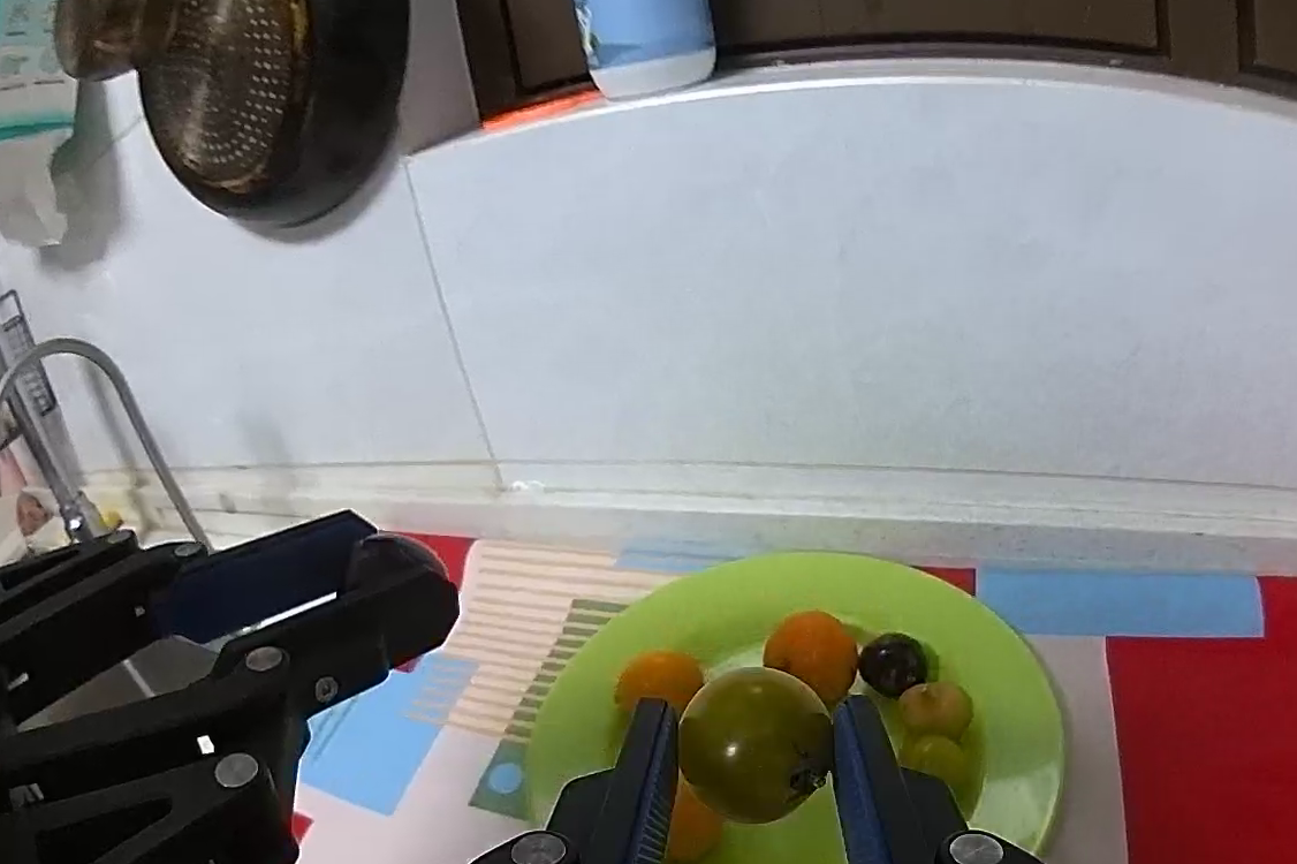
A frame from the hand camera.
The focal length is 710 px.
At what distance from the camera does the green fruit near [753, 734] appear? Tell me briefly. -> 11.2 centimetres.
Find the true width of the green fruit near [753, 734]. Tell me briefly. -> 2.6 centimetres, roughly.
